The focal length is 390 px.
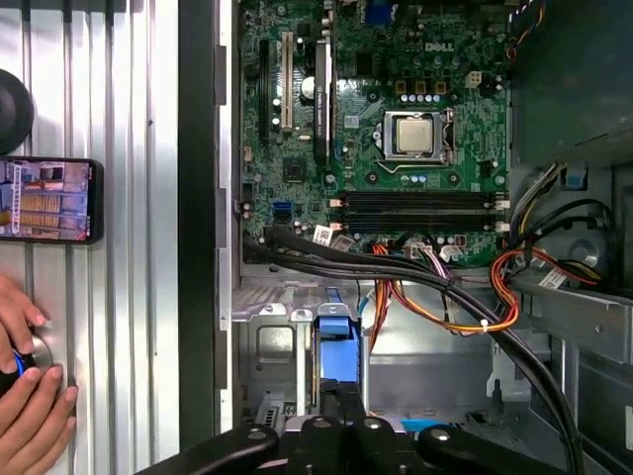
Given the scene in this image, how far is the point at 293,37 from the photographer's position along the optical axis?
13.88 inches

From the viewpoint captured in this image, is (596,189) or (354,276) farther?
(596,189)

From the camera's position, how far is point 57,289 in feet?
1.240

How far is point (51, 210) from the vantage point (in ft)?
1.190

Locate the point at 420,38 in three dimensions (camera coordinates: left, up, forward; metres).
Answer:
(-0.096, 0.188, 0.358)

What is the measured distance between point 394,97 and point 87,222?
1.009 feet

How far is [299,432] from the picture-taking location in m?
0.107

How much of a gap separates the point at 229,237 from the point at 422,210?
20.9 cm

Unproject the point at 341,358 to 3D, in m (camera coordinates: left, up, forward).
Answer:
(-0.014, -0.066, 0.222)

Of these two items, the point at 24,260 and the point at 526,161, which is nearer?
the point at 526,161

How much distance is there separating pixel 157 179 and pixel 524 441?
410mm

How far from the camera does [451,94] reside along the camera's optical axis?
1.180 feet

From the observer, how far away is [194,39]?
201 millimetres

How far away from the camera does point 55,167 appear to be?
36.1 cm

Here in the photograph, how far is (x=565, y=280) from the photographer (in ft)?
1.062

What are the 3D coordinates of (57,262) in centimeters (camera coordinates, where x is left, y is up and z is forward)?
(25.2, -2.0, 37.7)

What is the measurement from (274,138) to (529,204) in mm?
240

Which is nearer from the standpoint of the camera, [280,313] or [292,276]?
[280,313]

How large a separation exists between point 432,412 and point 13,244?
44.0 centimetres

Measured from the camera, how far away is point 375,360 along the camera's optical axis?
14.94 inches

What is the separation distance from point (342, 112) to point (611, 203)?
0.272m

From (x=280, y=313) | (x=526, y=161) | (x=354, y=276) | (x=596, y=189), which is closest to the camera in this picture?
(x=280, y=313)

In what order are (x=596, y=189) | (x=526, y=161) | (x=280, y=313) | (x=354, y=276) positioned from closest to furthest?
1. (x=280, y=313)
2. (x=354, y=276)
3. (x=526, y=161)
4. (x=596, y=189)
